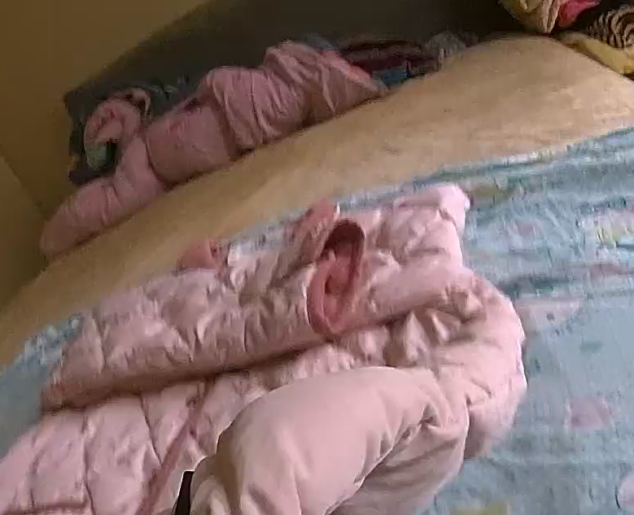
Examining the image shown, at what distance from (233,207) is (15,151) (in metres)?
2.336

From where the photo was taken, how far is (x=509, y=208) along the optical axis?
1.750 feet

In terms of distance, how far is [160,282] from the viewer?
1.920 ft

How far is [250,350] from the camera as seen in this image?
1.321 ft

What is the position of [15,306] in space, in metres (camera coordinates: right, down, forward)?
(-0.949, 0.120, 1.379)

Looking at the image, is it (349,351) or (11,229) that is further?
(11,229)

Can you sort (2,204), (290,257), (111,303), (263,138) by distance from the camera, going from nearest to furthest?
(290,257)
(111,303)
(263,138)
(2,204)

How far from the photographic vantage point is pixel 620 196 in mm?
455

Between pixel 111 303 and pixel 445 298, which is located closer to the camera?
pixel 445 298

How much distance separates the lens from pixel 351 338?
0.395 metres

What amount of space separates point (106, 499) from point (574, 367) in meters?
0.354

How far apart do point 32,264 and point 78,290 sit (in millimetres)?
1884

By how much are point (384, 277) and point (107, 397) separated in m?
0.310

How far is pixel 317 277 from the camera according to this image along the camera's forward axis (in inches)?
15.85

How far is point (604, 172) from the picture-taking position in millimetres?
490

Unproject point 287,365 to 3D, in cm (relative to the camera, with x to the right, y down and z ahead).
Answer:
(-2.3, 8.6, 39.3)

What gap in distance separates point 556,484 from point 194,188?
54.94 inches

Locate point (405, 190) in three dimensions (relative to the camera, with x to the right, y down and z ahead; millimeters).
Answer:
(123, -95, 687)

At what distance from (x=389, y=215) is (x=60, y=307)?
91.2cm

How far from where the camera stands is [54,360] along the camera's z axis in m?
0.746

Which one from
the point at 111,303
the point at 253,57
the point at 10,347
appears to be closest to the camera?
the point at 111,303

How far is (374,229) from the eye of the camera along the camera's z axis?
50.2 cm
